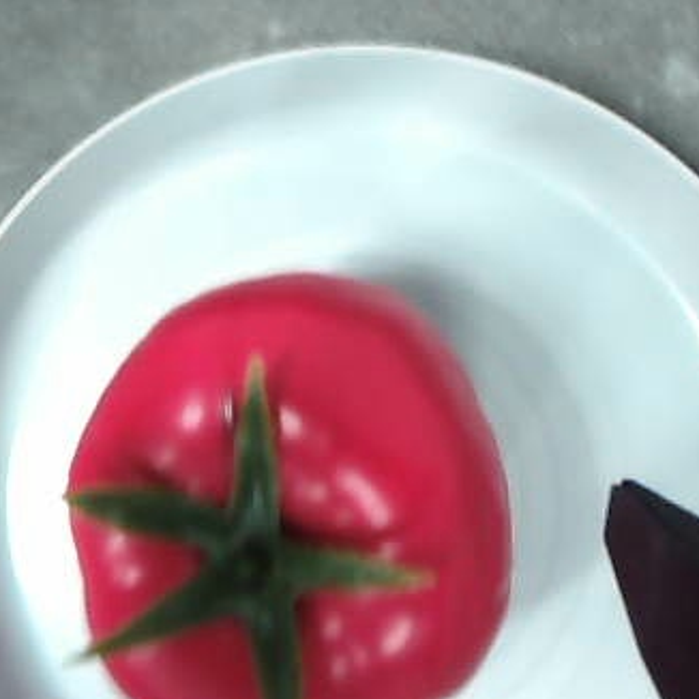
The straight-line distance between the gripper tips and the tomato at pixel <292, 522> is 2 cm.
